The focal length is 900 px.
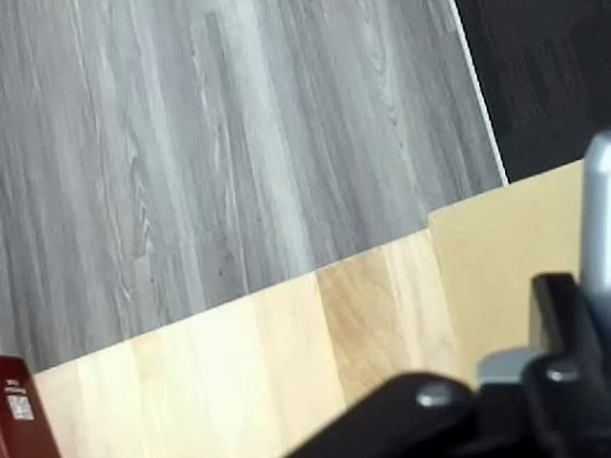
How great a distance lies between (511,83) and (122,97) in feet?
2.507

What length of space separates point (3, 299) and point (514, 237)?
1620 mm

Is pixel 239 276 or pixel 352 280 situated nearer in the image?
pixel 352 280

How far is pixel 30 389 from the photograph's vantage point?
1.914 feet

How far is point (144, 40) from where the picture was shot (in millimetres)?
1781

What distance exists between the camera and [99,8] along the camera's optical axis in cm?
185.1

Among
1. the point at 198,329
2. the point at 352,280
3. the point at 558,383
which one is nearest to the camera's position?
the point at 558,383

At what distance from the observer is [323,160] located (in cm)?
154.4

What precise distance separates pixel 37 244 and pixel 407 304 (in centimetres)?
145.8

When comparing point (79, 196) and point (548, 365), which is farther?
point (79, 196)

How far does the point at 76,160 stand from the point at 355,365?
1.417m

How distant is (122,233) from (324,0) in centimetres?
55.9

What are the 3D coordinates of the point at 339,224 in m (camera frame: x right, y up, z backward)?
(0.058, 0.007, -1.506)

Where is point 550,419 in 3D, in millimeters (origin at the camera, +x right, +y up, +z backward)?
(31, -24, -110)

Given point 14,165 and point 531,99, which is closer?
point 531,99

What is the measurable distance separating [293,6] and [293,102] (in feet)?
0.577

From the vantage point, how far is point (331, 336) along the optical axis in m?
0.496

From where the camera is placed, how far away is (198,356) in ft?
1.762

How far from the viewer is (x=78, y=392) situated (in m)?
0.575

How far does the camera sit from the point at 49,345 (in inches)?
69.62

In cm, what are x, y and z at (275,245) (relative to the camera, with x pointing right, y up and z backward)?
(-4.7, -2.8, -156.3)

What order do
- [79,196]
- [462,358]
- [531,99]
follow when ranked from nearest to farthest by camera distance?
[462,358] → [531,99] → [79,196]

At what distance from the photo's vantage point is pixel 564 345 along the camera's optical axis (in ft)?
0.441
